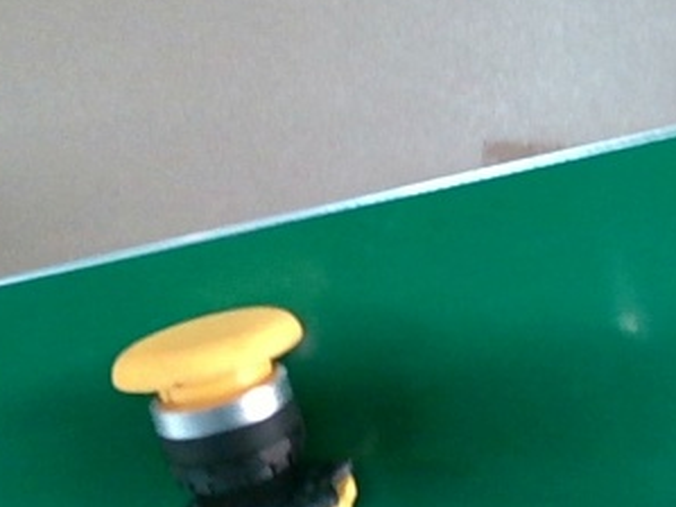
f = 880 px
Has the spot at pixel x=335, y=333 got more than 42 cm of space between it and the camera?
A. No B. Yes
A.
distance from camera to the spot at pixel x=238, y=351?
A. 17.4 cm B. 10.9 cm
A.
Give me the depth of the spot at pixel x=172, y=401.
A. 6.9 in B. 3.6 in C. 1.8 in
A.
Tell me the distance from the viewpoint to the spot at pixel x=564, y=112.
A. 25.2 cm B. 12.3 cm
A.
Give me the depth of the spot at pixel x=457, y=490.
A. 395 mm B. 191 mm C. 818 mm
B.
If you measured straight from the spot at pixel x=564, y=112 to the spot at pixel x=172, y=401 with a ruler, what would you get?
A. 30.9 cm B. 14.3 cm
B.
